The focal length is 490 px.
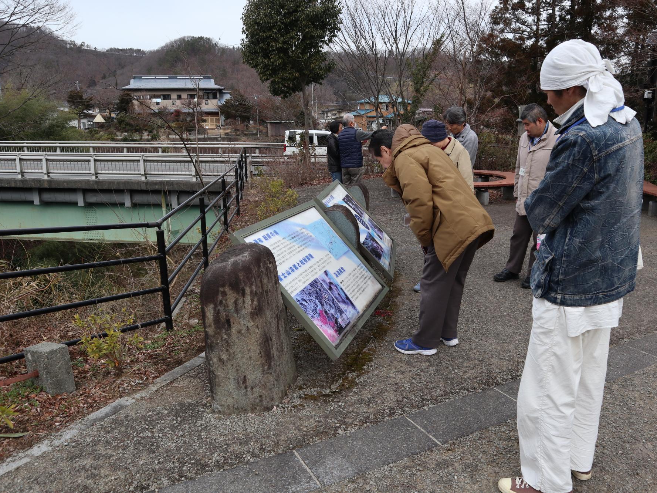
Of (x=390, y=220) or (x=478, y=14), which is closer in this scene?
(x=390, y=220)

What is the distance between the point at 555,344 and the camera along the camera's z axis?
2.01 meters

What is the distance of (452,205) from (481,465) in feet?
5.10

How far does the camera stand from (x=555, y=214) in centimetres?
199

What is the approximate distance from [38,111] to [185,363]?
27208mm

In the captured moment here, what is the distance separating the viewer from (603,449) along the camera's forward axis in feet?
8.31

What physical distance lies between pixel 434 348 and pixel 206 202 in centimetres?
1514

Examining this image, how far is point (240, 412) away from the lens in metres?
2.87

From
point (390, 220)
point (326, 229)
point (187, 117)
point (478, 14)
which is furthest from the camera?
point (187, 117)

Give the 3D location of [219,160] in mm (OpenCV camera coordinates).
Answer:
(-4151, -3280, 18899)

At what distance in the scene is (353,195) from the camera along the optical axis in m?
6.11

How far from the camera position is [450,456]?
2.51 meters

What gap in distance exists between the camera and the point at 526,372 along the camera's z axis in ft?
7.06

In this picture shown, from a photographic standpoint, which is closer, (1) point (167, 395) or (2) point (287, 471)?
(2) point (287, 471)

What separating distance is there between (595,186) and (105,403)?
119 inches

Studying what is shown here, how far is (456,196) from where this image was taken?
3214 mm

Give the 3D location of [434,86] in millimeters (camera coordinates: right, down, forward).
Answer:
(3630, -5454, 16617)

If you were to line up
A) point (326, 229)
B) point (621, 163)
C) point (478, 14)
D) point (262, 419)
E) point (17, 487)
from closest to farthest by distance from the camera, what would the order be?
point (621, 163), point (17, 487), point (262, 419), point (326, 229), point (478, 14)

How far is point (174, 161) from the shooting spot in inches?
759

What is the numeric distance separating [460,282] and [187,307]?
306 centimetres

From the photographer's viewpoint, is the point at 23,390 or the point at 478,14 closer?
the point at 23,390

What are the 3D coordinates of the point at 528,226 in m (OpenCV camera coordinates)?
(2.05, -0.21, 4.96)

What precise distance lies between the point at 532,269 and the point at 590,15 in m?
19.0
